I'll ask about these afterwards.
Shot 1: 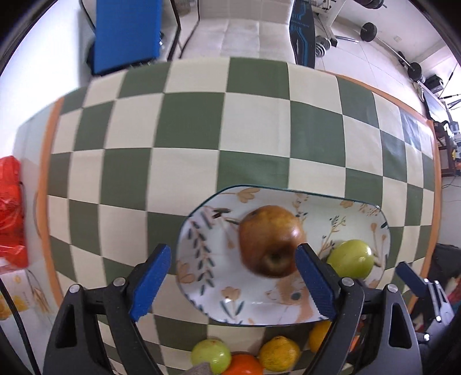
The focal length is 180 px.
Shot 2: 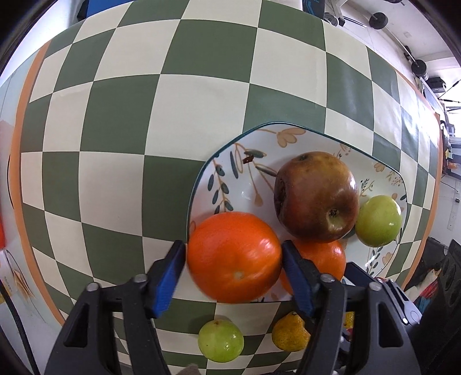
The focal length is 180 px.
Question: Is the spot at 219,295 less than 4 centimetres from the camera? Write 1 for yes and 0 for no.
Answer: 0

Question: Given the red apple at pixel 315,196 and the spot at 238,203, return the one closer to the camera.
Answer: The red apple at pixel 315,196.

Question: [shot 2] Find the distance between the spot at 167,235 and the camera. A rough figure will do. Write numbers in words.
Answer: Fifteen centimetres.

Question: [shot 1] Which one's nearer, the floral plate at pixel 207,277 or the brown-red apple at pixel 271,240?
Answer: The brown-red apple.

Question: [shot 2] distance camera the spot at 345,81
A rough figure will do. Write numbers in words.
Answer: Thirteen centimetres.

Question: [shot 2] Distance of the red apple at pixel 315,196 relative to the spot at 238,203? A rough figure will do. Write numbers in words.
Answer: Six centimetres.

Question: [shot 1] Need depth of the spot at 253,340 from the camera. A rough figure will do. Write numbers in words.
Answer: Nineteen centimetres.

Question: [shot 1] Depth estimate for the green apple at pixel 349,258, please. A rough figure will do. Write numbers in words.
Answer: Fourteen centimetres.

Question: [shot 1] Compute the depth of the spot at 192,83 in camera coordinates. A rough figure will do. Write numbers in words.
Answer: Eighteen centimetres.

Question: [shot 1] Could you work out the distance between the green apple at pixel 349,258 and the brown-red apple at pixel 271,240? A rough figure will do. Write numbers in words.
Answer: Nine centimetres.

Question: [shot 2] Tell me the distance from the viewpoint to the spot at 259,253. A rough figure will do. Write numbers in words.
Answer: Nine centimetres.

